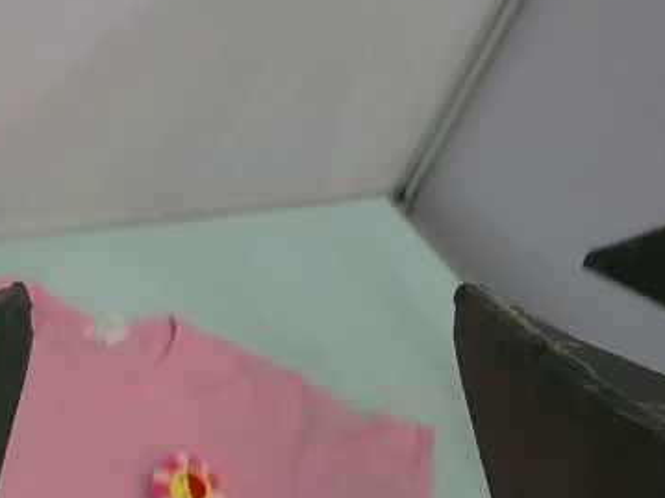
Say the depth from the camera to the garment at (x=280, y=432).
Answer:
Roughly 74.8 cm from the viewpoint.
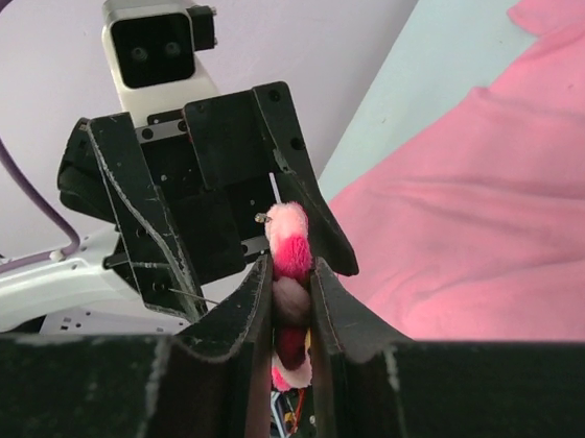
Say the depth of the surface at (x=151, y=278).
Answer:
Roughly 21.4 cm from the viewpoint.
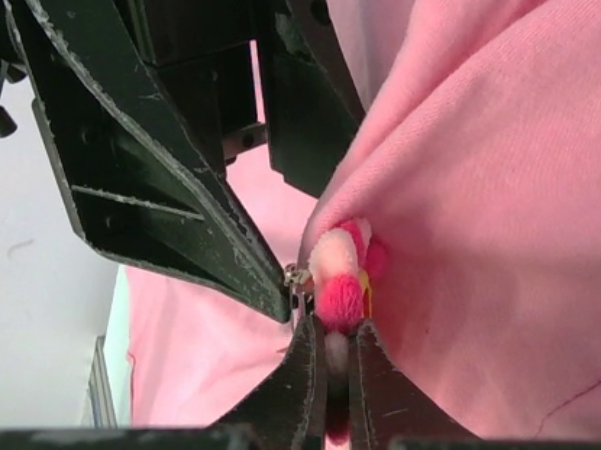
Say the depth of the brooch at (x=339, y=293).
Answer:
Roughly 13.5 cm from the viewpoint.
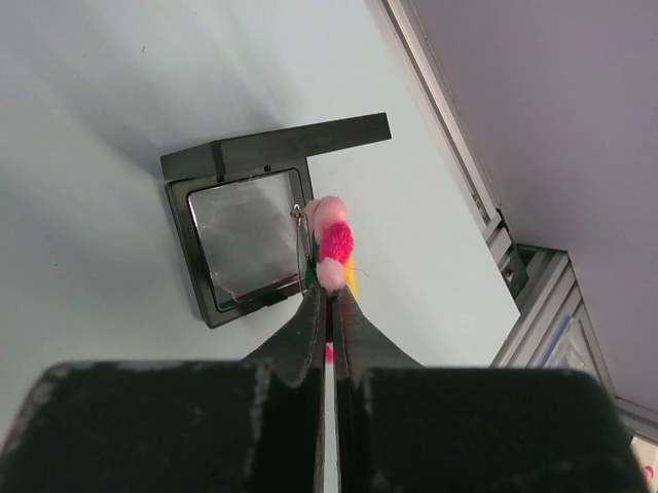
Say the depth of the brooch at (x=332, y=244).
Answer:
Roughly 14.1 cm from the viewpoint.
